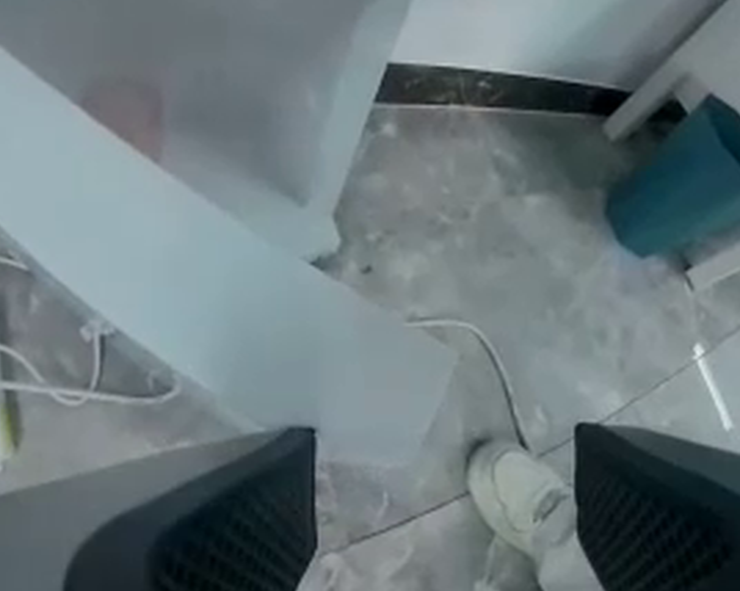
1. Judging from the image, how far is the spot at (426,84) from the spot at (423,550) in inches?
27.2 inches
2. Determine the distance from the spot at (468,67) to the spot at (517,526). Use inches.
27.1 inches
3. Which object, the spot at (517,526) or the spot at (426,84), has more distance to the camera?
the spot at (426,84)
4. need distance the spot at (655,197) to the spot at (487,37)
Use inches.
16.1 inches
5. Could you check if the spot at (468,67) is closer to the camera than 50 inches? Answer yes or no.
yes
